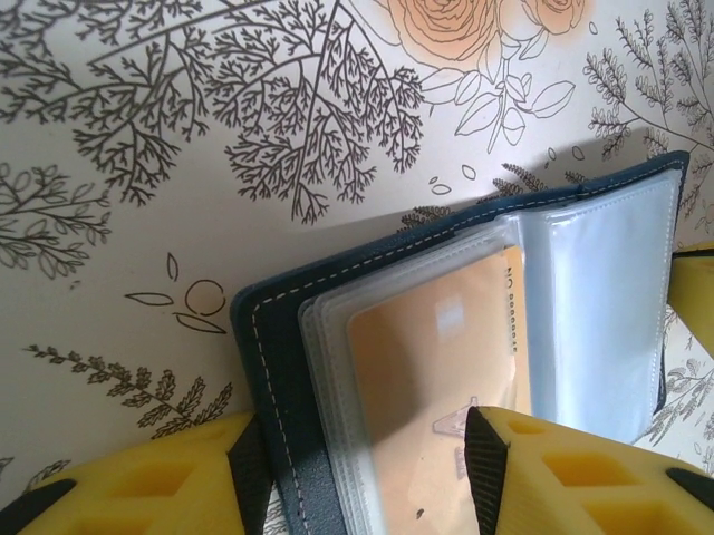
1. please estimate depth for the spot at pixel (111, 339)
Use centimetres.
In this image, the depth of the spot at pixel (111, 339) is roughly 7.6 cm.
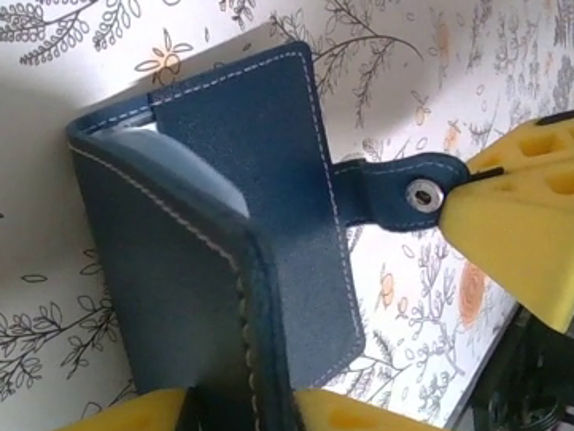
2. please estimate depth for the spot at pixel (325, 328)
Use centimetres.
In this image, the depth of the spot at pixel (325, 328) is roughly 18.8 cm.
